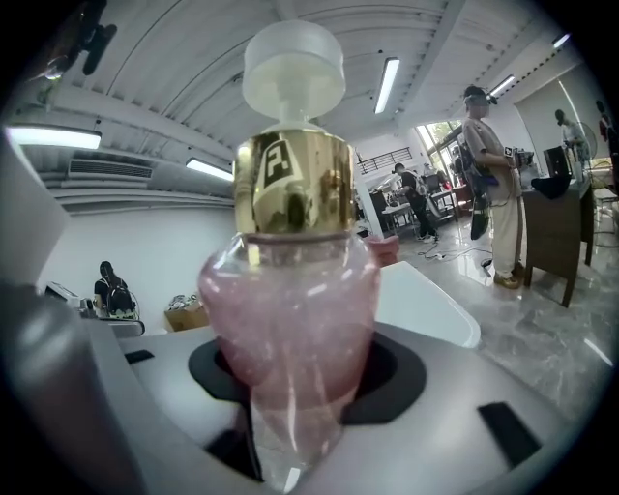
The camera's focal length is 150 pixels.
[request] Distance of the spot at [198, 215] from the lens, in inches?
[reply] Around 125.8 in.
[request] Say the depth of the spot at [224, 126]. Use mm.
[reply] Depth: 1676 mm.
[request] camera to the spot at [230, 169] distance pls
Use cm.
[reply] Its depth is about 276.4 cm.
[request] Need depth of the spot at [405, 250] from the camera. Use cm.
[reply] Looks like 250.2 cm.
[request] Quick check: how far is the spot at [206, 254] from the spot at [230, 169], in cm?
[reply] 208.0 cm
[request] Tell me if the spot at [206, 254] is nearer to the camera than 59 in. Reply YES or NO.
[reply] NO
